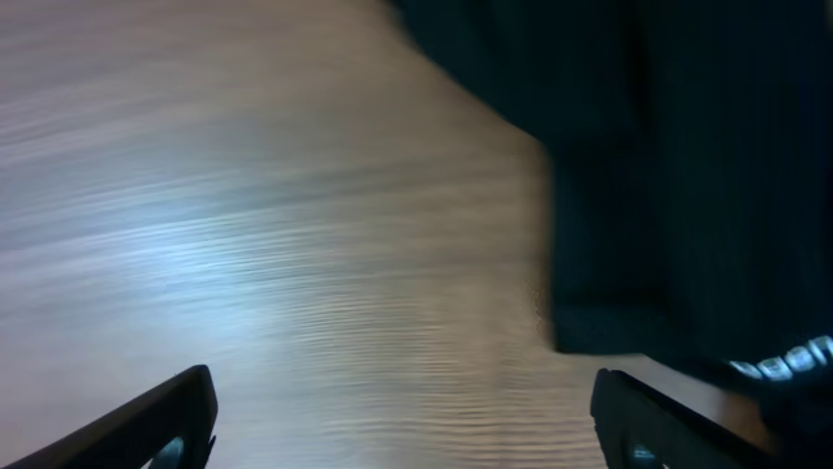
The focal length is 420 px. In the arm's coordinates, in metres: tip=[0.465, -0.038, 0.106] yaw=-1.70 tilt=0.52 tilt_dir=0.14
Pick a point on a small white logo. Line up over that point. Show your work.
Small white logo: pixel (789, 361)
Where the gripper would land: (447, 321)
Error right in the picture ~ 0.110 m
Error up in the picture ~ -0.002 m
Picture right, in the arm's axes = (cos(yaw), sin(yaw)) = (cos(-1.70), sin(-1.70)) = (-0.129, -0.992)
Picture up, in the arm's axes = (-sin(yaw), cos(yaw)) = (0.992, -0.129)
Move = error right * picture right + error up * picture up = 0.110 * (-0.129, -0.992) + (-0.002) * (0.992, -0.129) = (-0.016, -0.109) m
New position = tip + move = (0.465, -0.038) + (-0.016, -0.109) = (0.449, -0.147) m
Distance to move = sqrt((-0.016)**2 + (-0.109)**2) = 0.110 m
Lined up before moving (within 0.02 m)? 0.110 >= 0.02, so no
